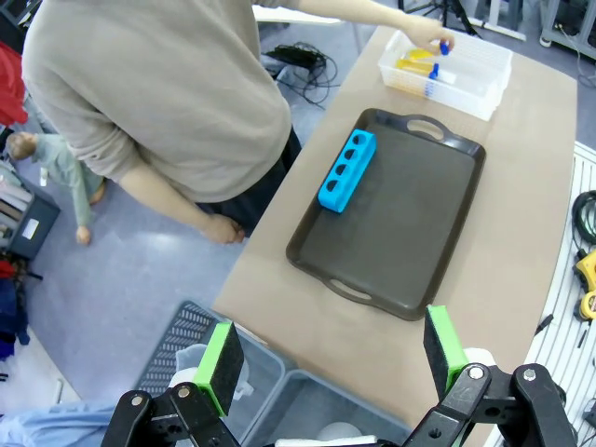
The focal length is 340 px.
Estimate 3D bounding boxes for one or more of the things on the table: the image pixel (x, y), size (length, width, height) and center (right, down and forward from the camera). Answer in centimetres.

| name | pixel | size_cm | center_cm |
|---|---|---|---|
| dark brown serving tray | [393, 244] | [41.1, 28.4, 1.7] | [19.0, -4.4, 64.6] |

